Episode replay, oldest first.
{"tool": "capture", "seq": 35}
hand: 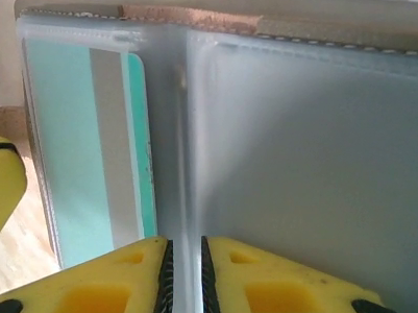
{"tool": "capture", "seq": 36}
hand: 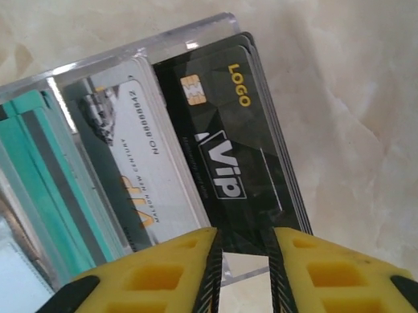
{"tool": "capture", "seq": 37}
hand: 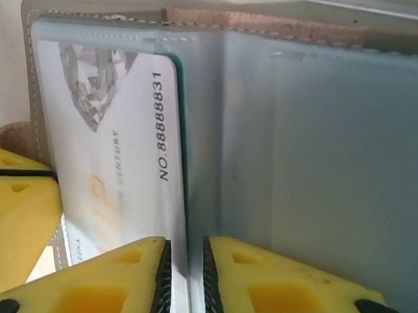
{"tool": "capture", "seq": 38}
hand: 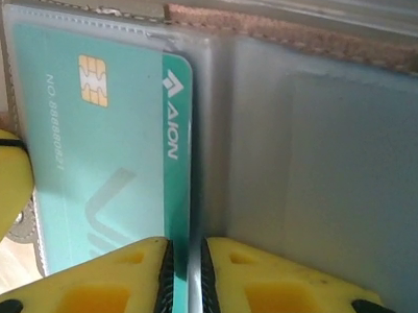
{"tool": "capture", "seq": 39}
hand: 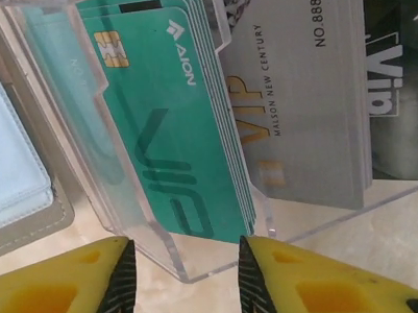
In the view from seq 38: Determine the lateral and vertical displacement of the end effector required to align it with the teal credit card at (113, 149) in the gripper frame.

left 0.7 inches, up 0.8 inches

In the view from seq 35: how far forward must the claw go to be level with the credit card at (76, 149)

1.2 inches

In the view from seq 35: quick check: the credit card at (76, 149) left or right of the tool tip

left

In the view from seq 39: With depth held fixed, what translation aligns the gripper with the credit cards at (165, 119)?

left 0.2 inches, up 0.7 inches

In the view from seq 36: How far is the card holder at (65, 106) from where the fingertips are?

3.2 inches

